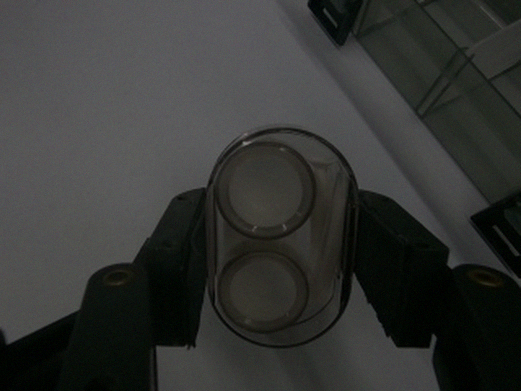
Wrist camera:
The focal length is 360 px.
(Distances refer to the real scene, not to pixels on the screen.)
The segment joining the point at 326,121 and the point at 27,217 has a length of 133mm.
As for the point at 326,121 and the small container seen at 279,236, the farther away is the point at 326,121.
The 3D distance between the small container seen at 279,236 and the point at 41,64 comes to 158mm.
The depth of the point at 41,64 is 167mm.
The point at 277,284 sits 83mm from the camera.
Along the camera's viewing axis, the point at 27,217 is 143mm out.
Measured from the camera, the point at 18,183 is 148mm away.
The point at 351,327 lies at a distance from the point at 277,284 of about 61mm.
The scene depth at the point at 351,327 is 129mm.
